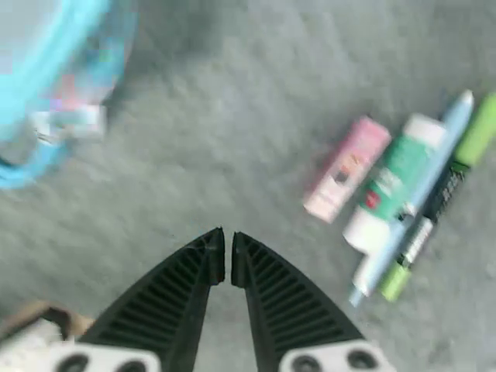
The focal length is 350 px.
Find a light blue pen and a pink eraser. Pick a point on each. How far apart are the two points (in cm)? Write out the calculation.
Light blue pen: pixel (436, 167), depth ≈ 20.4 cm
Pink eraser: pixel (345, 167), depth ≈ 19.4 cm
Difference in the image plane ≈ 5.6 cm
Depth difference = 20.4 - 19.4 = 1.0 cm
Distance = sqrt(difference in the image plane^2 + depth difference^2) = sqrt(5.6^2 + 1.0^2) = 5.7 cm
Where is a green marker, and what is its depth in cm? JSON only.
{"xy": [453, 178], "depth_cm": 21.3}
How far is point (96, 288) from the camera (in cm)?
22.0
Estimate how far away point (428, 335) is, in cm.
25.6
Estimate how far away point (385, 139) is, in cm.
19.0
